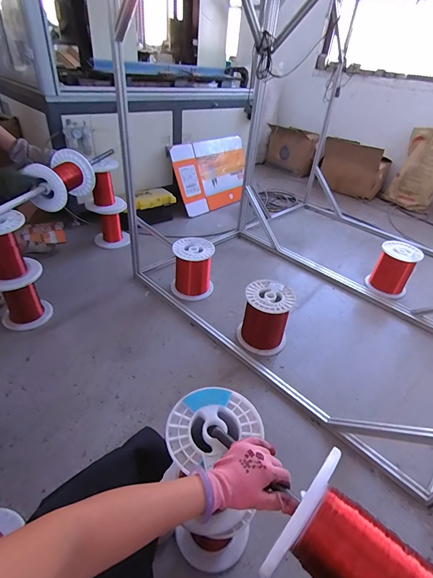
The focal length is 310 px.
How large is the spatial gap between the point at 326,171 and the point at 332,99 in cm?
66.2

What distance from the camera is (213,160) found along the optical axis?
2.30m

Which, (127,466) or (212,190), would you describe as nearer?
(127,466)

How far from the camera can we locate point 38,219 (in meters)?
1.84

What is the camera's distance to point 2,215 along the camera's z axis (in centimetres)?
110.9

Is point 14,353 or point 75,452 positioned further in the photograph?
point 14,353

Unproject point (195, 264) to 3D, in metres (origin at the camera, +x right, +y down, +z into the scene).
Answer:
(-0.096, -0.114, 1.428)

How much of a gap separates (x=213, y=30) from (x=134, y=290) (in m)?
1.88

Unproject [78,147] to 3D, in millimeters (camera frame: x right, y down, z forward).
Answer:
(-730, -746, 1647)

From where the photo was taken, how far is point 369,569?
0.37 metres

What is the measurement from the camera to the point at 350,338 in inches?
55.75

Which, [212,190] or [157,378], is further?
[212,190]

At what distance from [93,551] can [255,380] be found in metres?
0.89

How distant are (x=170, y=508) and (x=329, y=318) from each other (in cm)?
125.3

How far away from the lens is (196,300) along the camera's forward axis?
1508 mm

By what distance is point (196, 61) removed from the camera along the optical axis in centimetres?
216.0

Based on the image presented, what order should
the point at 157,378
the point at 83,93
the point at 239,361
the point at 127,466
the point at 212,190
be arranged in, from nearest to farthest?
the point at 127,466 → the point at 157,378 → the point at 239,361 → the point at 83,93 → the point at 212,190

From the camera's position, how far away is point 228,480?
45.0 centimetres

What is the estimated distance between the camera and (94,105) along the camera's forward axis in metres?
1.66

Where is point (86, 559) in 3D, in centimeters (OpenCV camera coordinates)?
(-13.2, 27.5, 31.7)

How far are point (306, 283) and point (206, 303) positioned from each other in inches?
22.60

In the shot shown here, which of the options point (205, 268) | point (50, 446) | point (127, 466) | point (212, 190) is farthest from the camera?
point (212, 190)

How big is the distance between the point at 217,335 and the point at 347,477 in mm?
668
